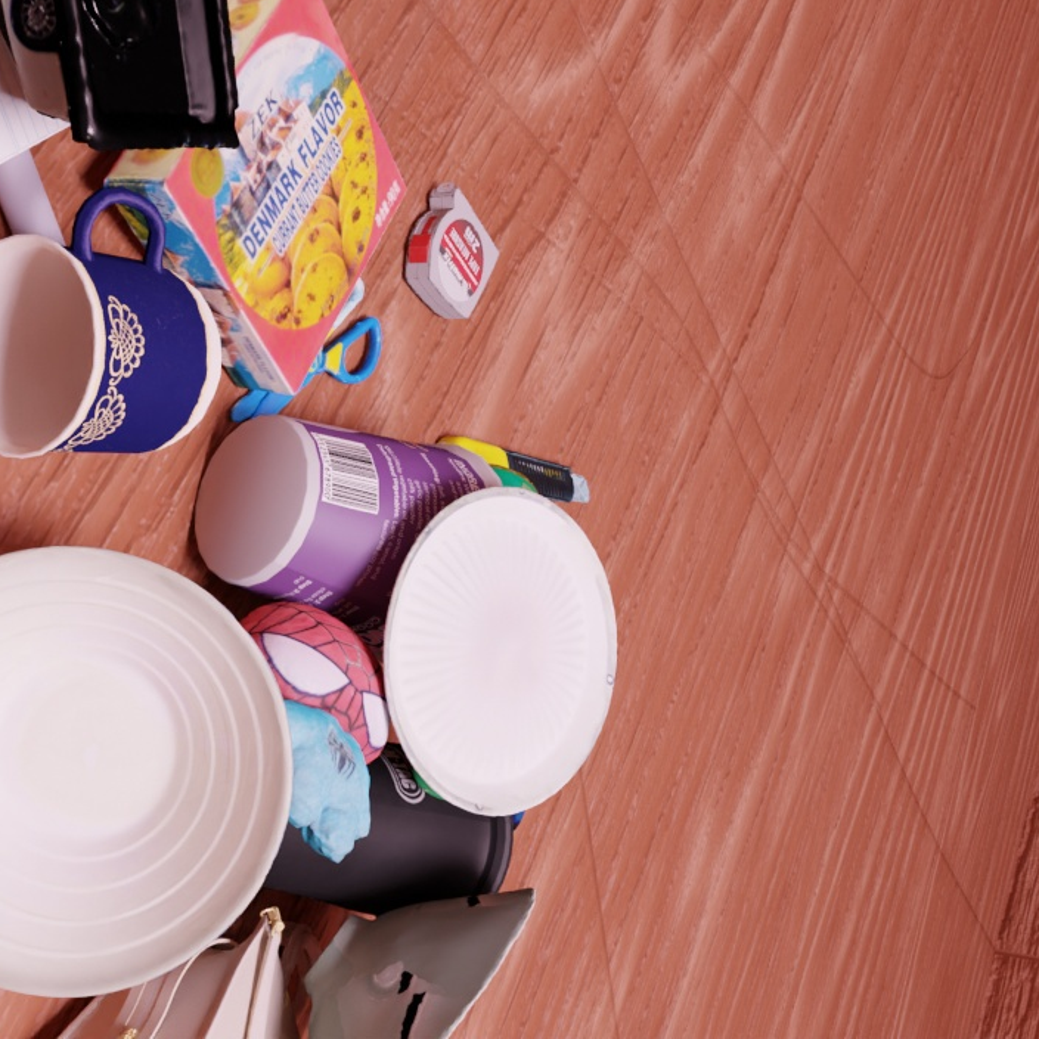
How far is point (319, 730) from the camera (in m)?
0.57
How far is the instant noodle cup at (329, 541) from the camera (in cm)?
68.1
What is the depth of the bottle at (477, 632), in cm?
74.5
